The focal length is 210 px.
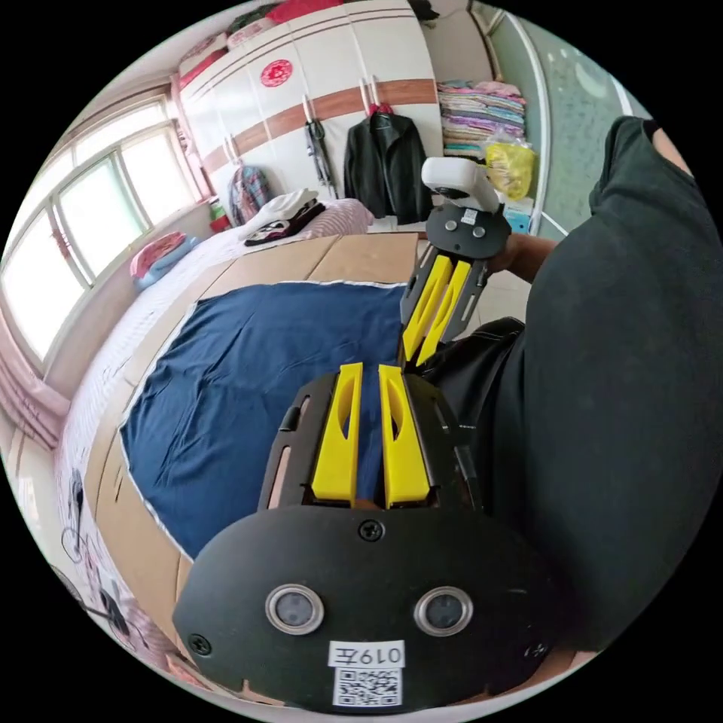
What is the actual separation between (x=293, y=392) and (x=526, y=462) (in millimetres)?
372

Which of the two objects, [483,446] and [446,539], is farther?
[483,446]

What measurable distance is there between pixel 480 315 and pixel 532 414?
1615mm

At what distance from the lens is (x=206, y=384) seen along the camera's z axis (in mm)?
436

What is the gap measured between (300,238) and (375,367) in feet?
3.088

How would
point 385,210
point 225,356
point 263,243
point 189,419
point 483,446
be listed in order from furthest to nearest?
point 385,210
point 263,243
point 225,356
point 189,419
point 483,446

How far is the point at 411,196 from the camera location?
1.732 meters

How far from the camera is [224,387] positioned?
1.387ft

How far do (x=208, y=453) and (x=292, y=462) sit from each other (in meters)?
0.416

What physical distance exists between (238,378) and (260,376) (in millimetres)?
63

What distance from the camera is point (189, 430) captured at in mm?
375

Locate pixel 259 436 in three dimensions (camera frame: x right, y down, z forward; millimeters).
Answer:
(-193, 127, 349)

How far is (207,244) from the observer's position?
1732mm

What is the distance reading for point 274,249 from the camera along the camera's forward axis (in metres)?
0.898

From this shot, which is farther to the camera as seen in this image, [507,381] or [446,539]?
[507,381]

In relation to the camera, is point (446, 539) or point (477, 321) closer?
point (446, 539)

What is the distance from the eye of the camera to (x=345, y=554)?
4.1 centimetres

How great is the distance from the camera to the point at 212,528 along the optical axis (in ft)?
0.820

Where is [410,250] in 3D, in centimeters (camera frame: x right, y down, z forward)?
(15.4, -39.5, 64.9)

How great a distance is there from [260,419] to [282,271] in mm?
586

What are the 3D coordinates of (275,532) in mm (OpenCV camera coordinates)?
(-24, 45, 44)

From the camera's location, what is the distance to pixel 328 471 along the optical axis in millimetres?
68

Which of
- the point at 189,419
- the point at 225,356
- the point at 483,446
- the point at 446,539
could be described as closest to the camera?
the point at 446,539
